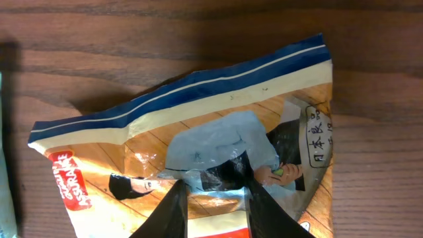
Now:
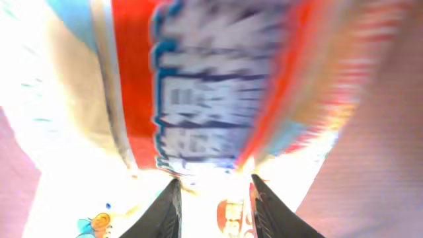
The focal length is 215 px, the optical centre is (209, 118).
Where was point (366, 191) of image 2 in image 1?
out of view
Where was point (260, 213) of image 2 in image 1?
on the gripper
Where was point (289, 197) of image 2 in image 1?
out of view
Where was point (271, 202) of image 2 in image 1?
on the gripper
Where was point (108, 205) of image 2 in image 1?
out of view
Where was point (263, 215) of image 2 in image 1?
on the gripper
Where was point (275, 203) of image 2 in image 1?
on the gripper
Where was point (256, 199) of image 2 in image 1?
on the gripper
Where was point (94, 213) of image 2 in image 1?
out of view
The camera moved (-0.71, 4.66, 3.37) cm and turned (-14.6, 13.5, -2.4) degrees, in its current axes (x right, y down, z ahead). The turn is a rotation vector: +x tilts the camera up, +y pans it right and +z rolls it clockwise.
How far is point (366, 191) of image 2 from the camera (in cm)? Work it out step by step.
In image 1: out of view, so can't triangulate
Depth ≈ 15.4 cm
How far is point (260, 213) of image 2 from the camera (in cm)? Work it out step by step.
In image 1: it moves with the camera, so can't triangulate
Depth ≈ 7.7 cm
